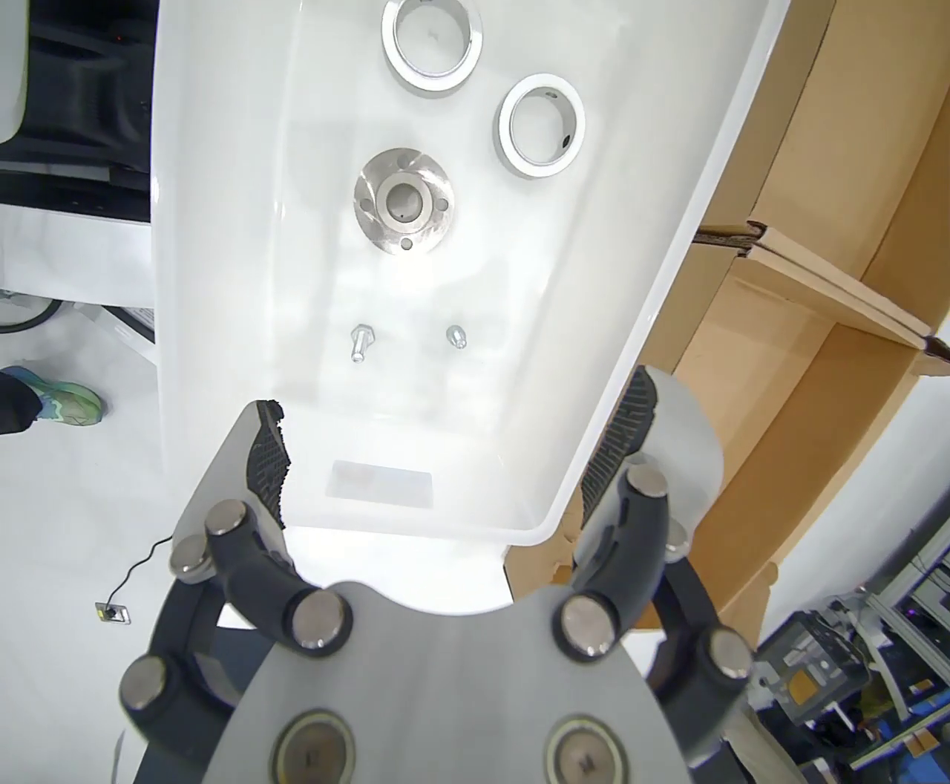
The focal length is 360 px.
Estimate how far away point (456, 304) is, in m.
0.236
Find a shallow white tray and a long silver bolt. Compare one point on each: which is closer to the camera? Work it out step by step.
Shallow white tray: at (275, 99), depth ≈ 17.6 cm
Long silver bolt: at (456, 335), depth ≈ 24.1 cm
Comparison: 17.6 < 24.1
Answer: shallow white tray
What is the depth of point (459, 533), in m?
0.197
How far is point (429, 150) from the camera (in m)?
0.196
